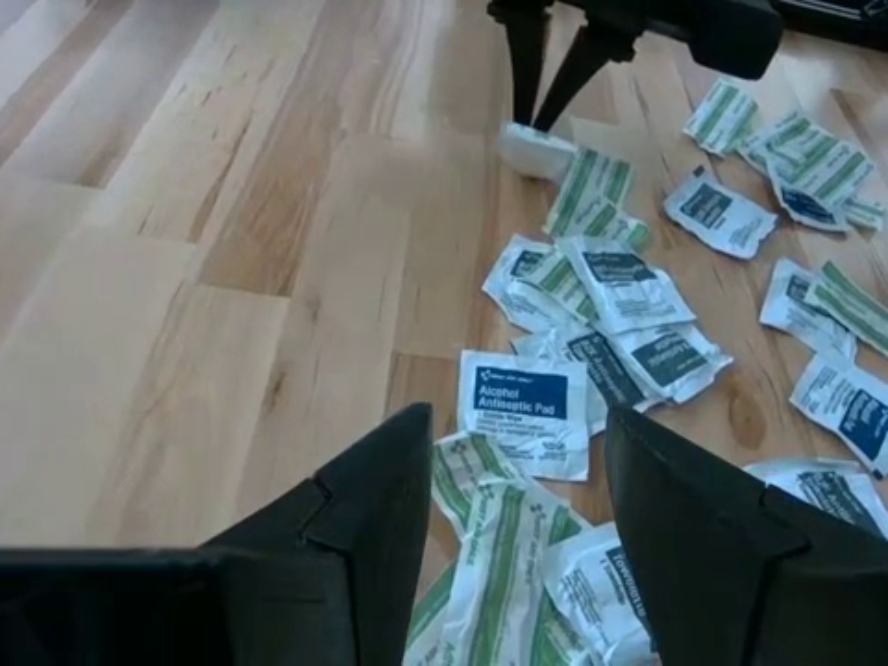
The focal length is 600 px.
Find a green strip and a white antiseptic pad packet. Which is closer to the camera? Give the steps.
Green strip: pixel (493, 616), depth ≈ 18.3 cm
White antiseptic pad packet: pixel (520, 394), depth ≈ 23.9 cm
Comparison: 18.3 < 23.9
Closer to the camera: green strip
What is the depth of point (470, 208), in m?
0.302
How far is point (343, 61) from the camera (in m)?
0.357
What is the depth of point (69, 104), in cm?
28.9
